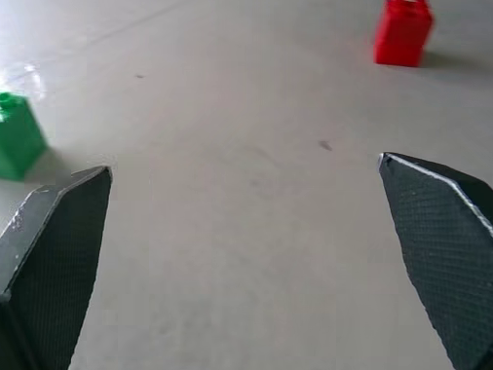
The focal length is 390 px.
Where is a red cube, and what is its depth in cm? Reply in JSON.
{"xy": [404, 26], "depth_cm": 26.4}
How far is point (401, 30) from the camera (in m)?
0.266
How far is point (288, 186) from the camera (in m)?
0.199
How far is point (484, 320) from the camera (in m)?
0.064
